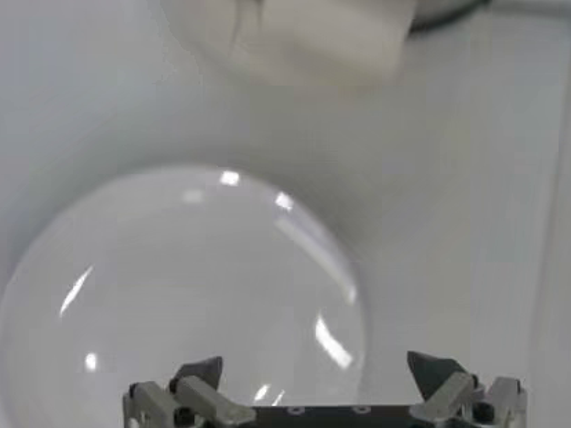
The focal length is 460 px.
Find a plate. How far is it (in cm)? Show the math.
Position in the image: (185, 303)
Endpoints: (4, 395), (336, 244)
Size in pixels = sqrt((336 - 4)^2 + (395 - 244)^2) = 365 px
True size ≈ 30.5 cm
Distance from the camera = focal length * true size / size in pixels = 460 * 30.5 / 365 = 38.4 cm
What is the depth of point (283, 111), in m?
0.433
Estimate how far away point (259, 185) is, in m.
0.404
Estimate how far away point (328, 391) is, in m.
0.446
